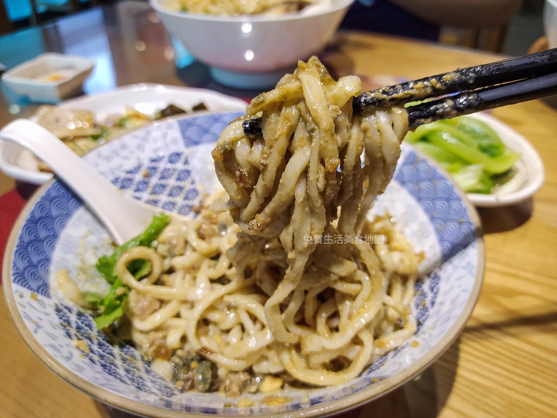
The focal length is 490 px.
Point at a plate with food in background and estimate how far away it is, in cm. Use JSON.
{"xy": [483, 158], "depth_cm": 30.5}
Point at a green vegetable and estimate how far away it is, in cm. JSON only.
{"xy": [135, 268], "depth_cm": 23.1}
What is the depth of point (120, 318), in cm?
21.5
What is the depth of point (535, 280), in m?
0.242
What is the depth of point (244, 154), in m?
0.175
